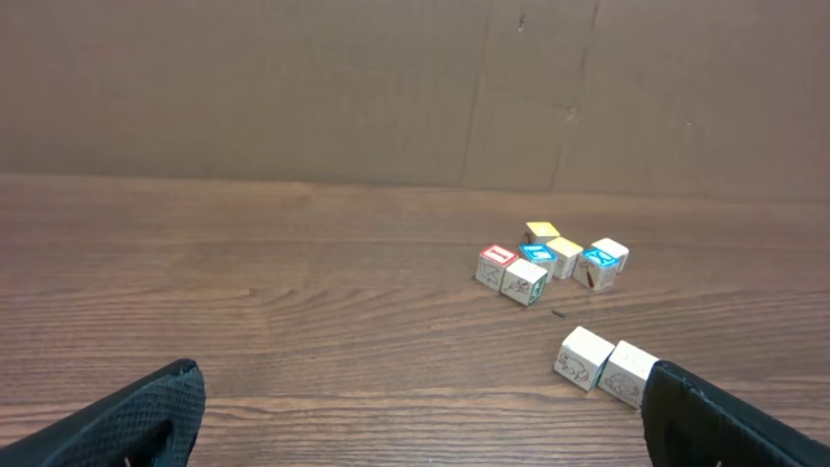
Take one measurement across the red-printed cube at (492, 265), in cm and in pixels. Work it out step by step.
Actual size ≈ 4.2 cm
Edge pixels: (482, 283), (503, 248)
Size in the image = √((503 − 482)² + (283 − 248)²) = 41 px
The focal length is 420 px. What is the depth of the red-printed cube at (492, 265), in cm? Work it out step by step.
Distance = focal length × actual size / size in the image = 420 × 4.2 / 41 = 43.0 cm
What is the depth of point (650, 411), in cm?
8.4
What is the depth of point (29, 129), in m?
0.54
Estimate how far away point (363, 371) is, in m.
0.31
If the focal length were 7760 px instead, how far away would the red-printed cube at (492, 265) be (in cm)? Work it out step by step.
Distance = focal length × actual size / size in the image = 7760 × 4.2 / 41 = 794.9 cm
